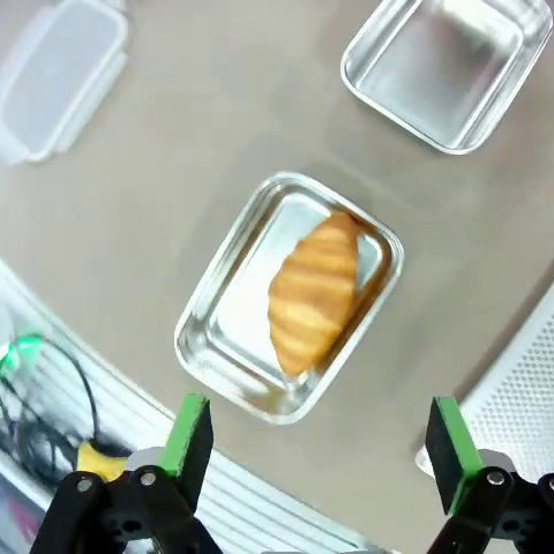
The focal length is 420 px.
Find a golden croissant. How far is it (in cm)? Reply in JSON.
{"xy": [313, 287], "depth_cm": 32.4}
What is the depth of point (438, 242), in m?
0.36
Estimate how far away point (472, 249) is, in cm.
35.7
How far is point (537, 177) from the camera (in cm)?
34.3
